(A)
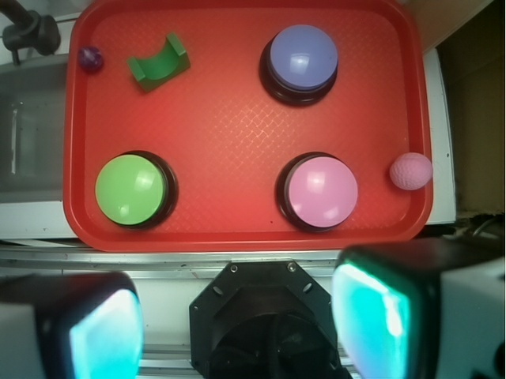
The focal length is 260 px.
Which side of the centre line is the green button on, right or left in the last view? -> left
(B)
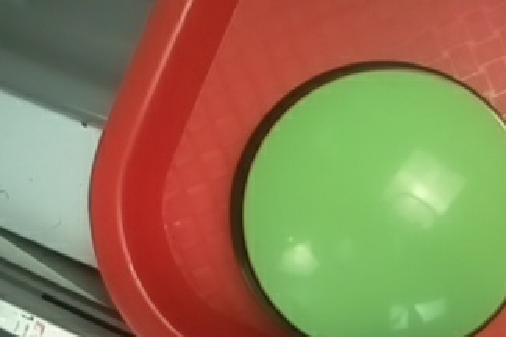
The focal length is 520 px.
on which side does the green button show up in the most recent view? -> right
